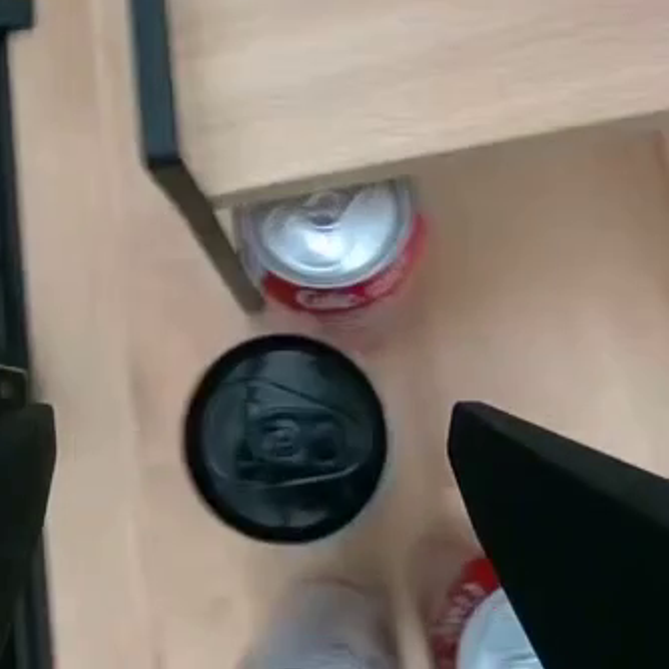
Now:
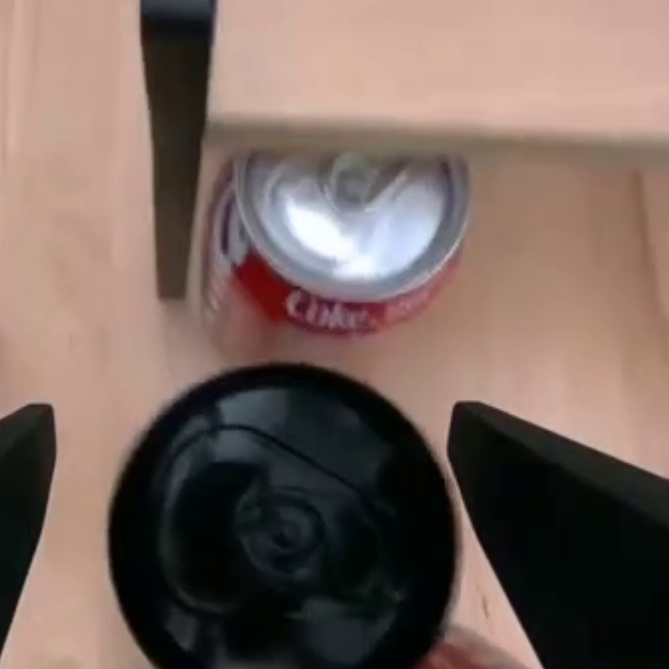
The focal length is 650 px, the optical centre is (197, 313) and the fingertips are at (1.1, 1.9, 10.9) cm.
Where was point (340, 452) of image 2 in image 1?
[308, 383]
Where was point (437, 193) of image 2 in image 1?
[389, 200]
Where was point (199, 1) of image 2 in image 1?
[171, 147]
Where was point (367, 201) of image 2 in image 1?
[337, 218]
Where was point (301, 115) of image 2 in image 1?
[266, 181]
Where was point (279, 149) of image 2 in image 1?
[266, 201]
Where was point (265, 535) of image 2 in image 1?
[269, 438]
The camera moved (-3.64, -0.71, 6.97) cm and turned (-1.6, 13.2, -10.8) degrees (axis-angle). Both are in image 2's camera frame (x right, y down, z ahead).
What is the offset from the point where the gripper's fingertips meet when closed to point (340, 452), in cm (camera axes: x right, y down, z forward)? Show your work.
Match in image 1: (308, 383)
Lens distortion: small
Without the rotation = (308, 383) rotated by (1.6, -13.2, 10.8) degrees = (145, 369)
Parallax in x = 145 - 340 = -195 px
Pixels from centre = 145 - 197 = -52 px
Depth = (focal length · move right - pixels from centre · move ahead) / parallax = (650 · (-3.64) - (-52) · 6.97) / (-195) = (-2366 - (-362.44)) / (-195) = -2003.56 / (-195) = 10.3 cm
Right of the camera = (x - centre x) · depth / focal length = (340 - 197) · 10.3 / 650 = 2.3 cm
Down from the camera = (y - centre y) · depth / focal length = (452 - 313) · 10.3 / 650 = 2.2 cm
Offset = (right, down, depth) - fingertips = (2.3, 2.2, 10.3) - (1.1, 1.9, 10.9) = (1.2, 0.3, -0.6) cm
Is that point where the fingertips would close? yes
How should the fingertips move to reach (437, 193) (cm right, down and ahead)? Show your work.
Match in image 1: (389, 200)
Lens distortion: small
Without the rotation = (389, 200) rotated by (1.6, -13.2, 10.8) degrees = (254, 209)
Parallax in x = 254 - 437 = -183 px
Pixels from centre = 254 - 197 = 57 px
Depth = (focal length · move right - pixels from centre · move ahead) / parallax = (650 · (-3.64) - 57 · 6.97) / (-183) = (-2366 - 397.29) / (-183) = -2763.29 / (-183) = 15.1 cm
Right of the camera = (x - centre x) · depth / focal length = (437 - 197) · 15.1 / 650 = 5.6 cm
Down from the camera = (y - centre y) · depth / focal length = (193 - 313) · 15.1 / 650 = -2.8 cm
Offset = (right, down, depth) - fingertips = (5.6, -2.8, 15.1) - (1.1, 1.9, 10.9) = (4.5, -4.7, 4.2) cm
Is that point where the fingertips would close? no
